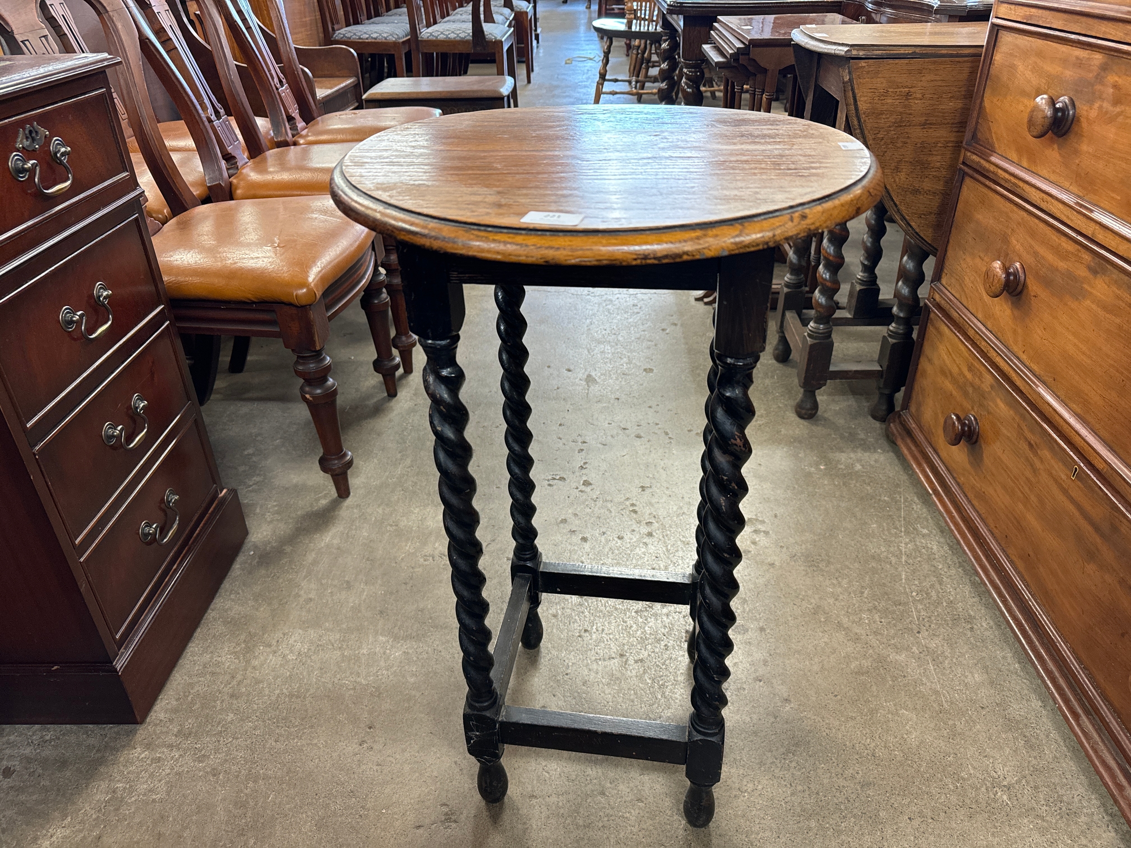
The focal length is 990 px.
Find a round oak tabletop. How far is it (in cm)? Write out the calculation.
Position in the image: (606, 182)
Edge pixels: (330, 187), (882, 182)
Span in the image = √((882 − 330)² + (187 − 182)²) = 552 px
Real span ≈ 57.2 cm
Depth = focal length × real span / span in the image = 990 × 57.2 / 552 = 102.6 cm
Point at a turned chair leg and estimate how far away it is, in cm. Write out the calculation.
Position in the image: (324, 414)
Edge pixels: (308, 351), (345, 496)
Span in the image = √((345 − 308)² + (496 − 351)²) = 150 px
Real span ≈ 27.5 cm
Depth = focal length × real span / span in the image = 990 × 27.5 / 150 = 181.5 cm
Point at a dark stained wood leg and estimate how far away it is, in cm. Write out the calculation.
Position in the image: (724, 516)
Edge pixels: (697, 823), (747, 258)
Span in the image = √((747 − 697)² + (823 − 258)²) = 567 px
Real span ≈ 63.9 cm
Depth = focal length × real span / span in the image = 990 × 63.9 / 567 = 111.6 cm
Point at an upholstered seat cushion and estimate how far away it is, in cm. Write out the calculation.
Position in the image: (259, 251)
Edge pixels: (157, 258), (372, 240)
Span in the image = √((372 − 157)² + (258 − 240)²) = 216 px
Real span ≈ 38.1 cm
Depth = focal length × real span / span in the image = 990 × 38.1 / 216 = 174.6 cm
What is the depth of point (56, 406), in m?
1.297
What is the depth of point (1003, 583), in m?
1.569
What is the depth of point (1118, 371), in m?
1.305
